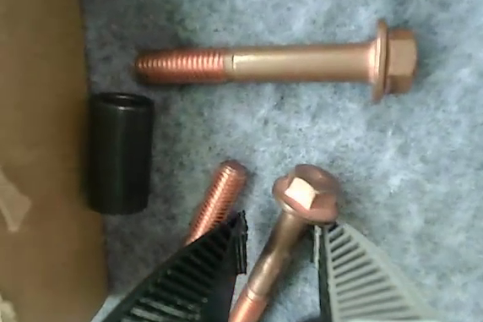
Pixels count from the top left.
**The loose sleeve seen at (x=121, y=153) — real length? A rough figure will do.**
Around 37 mm, longest side.

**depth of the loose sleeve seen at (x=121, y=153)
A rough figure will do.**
I'd say 111 mm.

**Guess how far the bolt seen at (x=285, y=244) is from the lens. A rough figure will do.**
Roughly 120 mm.

